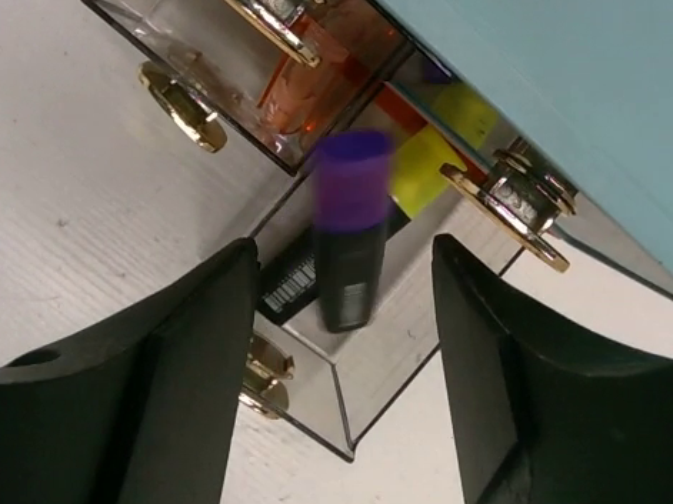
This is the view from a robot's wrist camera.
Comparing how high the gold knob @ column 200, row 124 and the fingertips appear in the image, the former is higher.
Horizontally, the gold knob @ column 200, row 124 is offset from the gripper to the left.
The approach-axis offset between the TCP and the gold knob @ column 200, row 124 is 5.6 cm.
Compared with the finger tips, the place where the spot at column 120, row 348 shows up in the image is lower.
